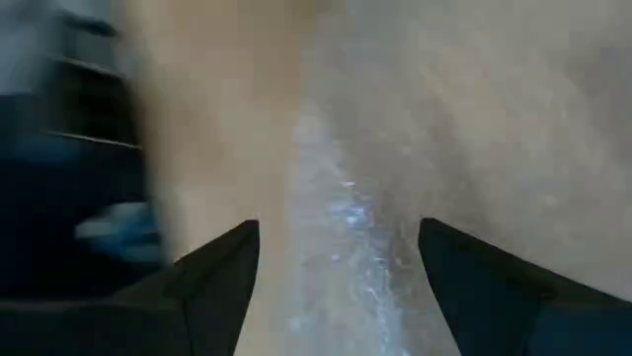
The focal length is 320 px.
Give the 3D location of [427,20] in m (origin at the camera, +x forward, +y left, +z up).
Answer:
(0.148, -0.052, 0.074)

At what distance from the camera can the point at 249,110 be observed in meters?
0.188

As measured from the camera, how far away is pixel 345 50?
165 mm

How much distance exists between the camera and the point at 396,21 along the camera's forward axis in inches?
6.09

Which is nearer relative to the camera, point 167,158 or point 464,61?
point 464,61

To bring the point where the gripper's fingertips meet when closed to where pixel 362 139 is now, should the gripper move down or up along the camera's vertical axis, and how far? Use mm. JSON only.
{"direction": "up", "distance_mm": 38}

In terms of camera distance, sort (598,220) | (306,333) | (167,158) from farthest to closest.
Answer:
1. (167,158)
2. (306,333)
3. (598,220)

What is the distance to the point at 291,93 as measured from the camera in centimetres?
17.6

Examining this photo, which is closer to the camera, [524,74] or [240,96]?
[524,74]

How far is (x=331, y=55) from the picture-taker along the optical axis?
168 mm

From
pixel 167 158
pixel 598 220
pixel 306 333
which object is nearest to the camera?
pixel 598 220

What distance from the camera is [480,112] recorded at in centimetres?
13.3

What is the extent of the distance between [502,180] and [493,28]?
6.5cm

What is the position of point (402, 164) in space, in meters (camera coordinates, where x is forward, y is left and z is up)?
(0.145, -0.039, 0.007)

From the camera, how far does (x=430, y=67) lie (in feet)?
0.475

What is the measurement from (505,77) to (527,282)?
9.8cm

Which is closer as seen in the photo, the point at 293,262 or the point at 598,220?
the point at 598,220

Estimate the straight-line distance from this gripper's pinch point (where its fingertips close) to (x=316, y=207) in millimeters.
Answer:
54

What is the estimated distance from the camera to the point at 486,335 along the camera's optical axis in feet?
0.239

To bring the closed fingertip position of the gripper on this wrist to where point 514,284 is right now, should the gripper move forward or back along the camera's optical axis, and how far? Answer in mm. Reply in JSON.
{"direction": "back", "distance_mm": 45}

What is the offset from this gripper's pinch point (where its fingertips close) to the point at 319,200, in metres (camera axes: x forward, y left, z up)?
(0.052, 0.009, 0.008)

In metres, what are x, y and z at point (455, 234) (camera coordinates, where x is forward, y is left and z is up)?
(0.090, -0.039, -0.016)

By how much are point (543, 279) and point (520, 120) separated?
8.3 centimetres

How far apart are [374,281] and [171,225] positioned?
5.36 inches

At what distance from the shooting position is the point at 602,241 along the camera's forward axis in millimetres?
111

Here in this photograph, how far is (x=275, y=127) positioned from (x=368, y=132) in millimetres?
54
